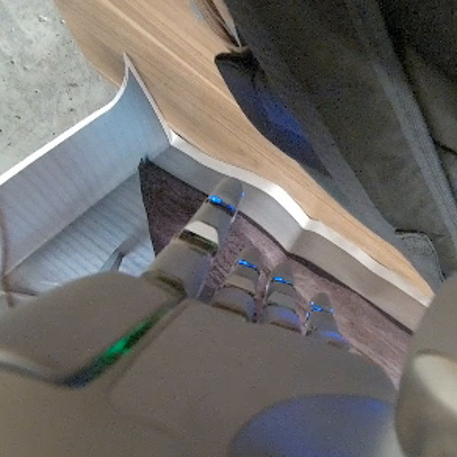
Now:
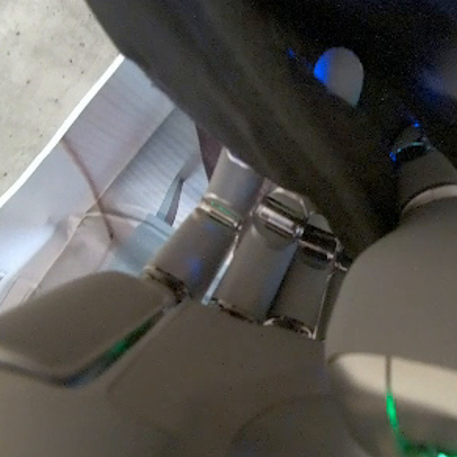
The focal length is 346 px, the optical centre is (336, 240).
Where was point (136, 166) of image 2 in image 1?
[64, 240]
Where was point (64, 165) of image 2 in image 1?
out of view
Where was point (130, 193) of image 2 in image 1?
[51, 268]
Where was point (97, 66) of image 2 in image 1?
[29, 141]
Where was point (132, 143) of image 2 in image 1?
[66, 213]
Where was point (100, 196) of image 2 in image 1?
[8, 272]
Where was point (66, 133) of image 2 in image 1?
out of view
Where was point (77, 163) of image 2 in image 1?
out of view
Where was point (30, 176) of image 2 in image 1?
out of view
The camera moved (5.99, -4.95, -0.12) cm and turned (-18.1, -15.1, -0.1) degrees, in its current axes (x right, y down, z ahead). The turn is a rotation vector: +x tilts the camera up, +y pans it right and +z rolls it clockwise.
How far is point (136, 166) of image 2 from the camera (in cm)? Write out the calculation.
Same point in image 1: (64, 240)
Lens distortion: small, but non-square pixels can throw off triangulation
Estimated depth ≈ 45.9 cm
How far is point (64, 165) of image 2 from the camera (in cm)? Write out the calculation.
Same point in image 1: out of view, so can't triangulate
Estimated depth ≈ 37.6 cm
